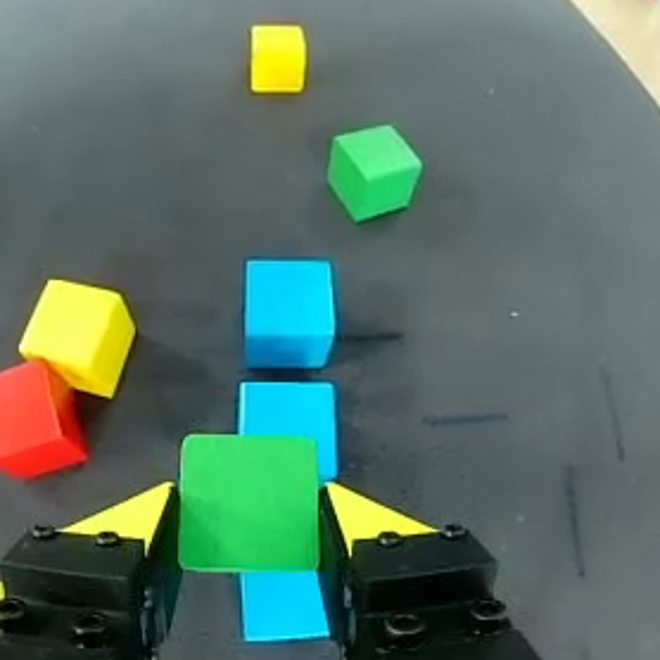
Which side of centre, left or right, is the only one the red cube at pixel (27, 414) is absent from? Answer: Right.
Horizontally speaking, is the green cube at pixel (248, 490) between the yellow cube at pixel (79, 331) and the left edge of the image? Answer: No.
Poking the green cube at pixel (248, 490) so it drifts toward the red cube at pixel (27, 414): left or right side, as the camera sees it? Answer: Right.
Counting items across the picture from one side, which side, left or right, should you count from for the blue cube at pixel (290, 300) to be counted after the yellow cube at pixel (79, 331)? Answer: Left.
